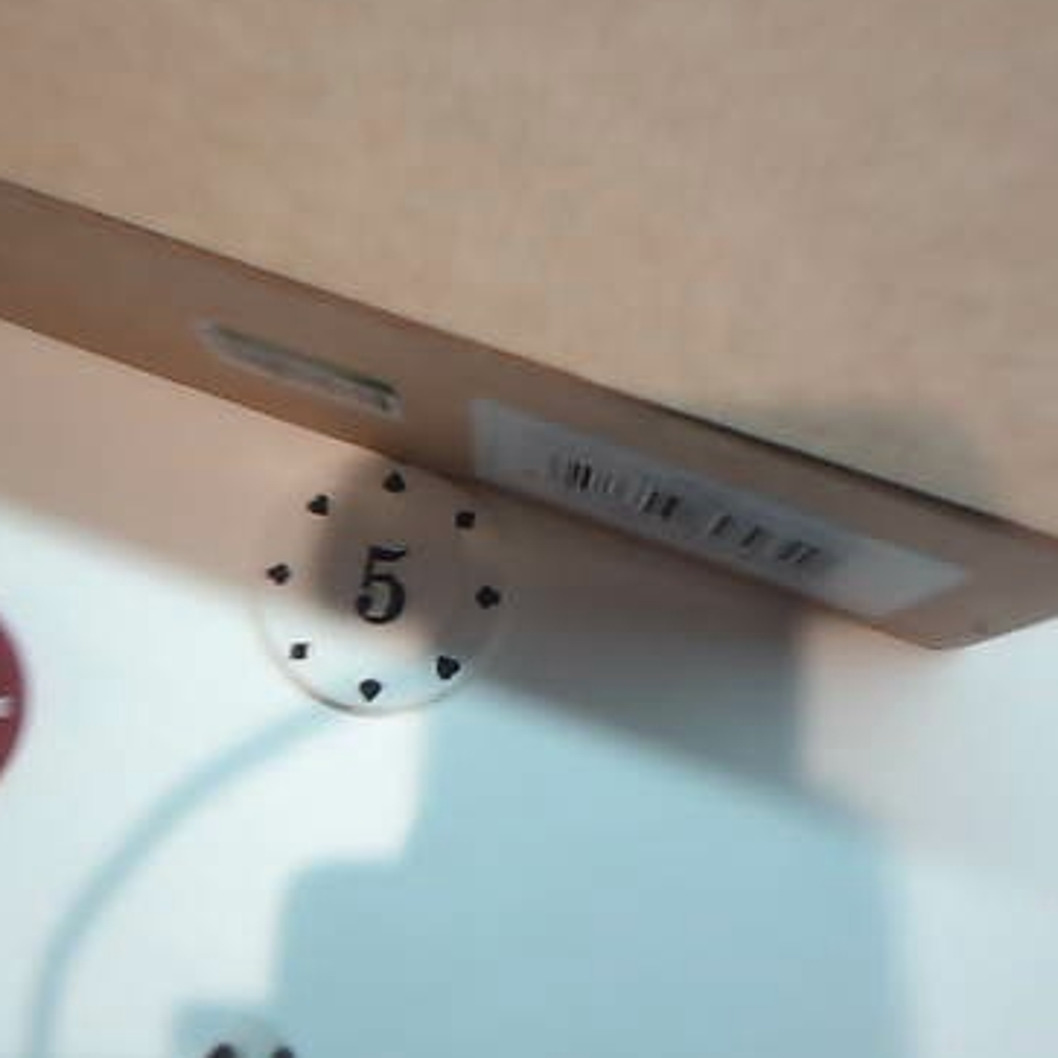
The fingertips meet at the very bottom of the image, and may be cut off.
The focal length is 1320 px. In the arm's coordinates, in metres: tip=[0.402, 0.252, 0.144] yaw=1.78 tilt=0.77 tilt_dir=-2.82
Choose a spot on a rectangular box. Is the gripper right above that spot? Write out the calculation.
Rectangular box: at (386, 129)
Where the gripper would land: (398, 933)
Offset right in the image ≈ 0.005 m
Offset up in the image ≈ 0.089 m
Image right, in the arm's axes = (cos(yaw), sin(yaw)) = (cos(1.78), sin(1.78)) = (-0.208, 0.978)
Image up, in the arm's axes = (-sin(yaw), cos(yaw)) = (-0.978, -0.208)
Move = offset right · image right + offset up · image up = 0.005 · (-0.208, 0.978) + 0.089 · (-0.978, -0.208) = (-0.088, -0.014) m
Goal = tip + move = (0.402, 0.252) + (-0.088, -0.014) = (0.314, 0.238) m
Length of the move = √((-0.088)² + (-0.014)²) = 0.089 m
Lined up (within 0.02 m)? 0.089 ≥ 0.02, so no
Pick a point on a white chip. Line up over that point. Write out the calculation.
White chip: at (380, 593)
Where the gripper would land: (398, 933)
Offset right in the image ≈ -0.004 m
Offset up in the image ≈ 0.051 m
Image right, in the arm's axes = (cos(yaw), sin(yaw)) = (cos(1.78), sin(1.78)) = (-0.208, 0.978)
Image up, in the arm's axes = (-sin(yaw), cos(yaw)) = (-0.978, -0.208)
Move = offset right · image right + offset up · image up = -0.004 · (-0.208, 0.978) + 0.051 · (-0.978, -0.208) = (-0.049, -0.015) m
Goal = tip + move = (0.402, 0.252) + (-0.049, -0.015) = (0.353, 0.237) m
Length of the move = √((-0.049)² + (-0.015)²) = 0.051 m
Lined up to begin with (within 0.02 m)? 0.051 ≥ 0.02, so no
